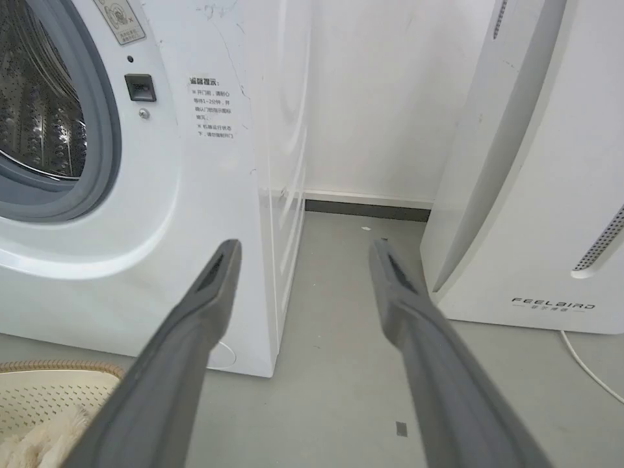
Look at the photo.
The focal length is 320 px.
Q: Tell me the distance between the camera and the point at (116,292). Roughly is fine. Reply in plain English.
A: The picture puts the point at (116,292) at a depth of 43 cm.
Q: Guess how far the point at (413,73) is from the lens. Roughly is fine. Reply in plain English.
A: The point at (413,73) sits 69 cm from the camera.
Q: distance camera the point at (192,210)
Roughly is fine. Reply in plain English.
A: The camera is separated from the point at (192,210) by 32 cm.
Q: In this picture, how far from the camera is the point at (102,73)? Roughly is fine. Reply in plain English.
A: From the lens, the point at (102,73) is about 26 cm away.
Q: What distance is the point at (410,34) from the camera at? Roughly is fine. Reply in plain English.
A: In this image, the depth of the point at (410,34) is roughly 65 cm.
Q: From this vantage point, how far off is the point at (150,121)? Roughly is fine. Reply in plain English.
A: The distance from the camera to the point at (150,121) comes out to 28 cm.
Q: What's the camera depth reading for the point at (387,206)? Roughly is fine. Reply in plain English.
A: The point at (387,206) lies at roughly 91 cm from the camera.
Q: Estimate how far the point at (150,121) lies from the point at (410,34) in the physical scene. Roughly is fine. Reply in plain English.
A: Going straight from the point at (410,34) to the point at (150,121) covers 59 cm.
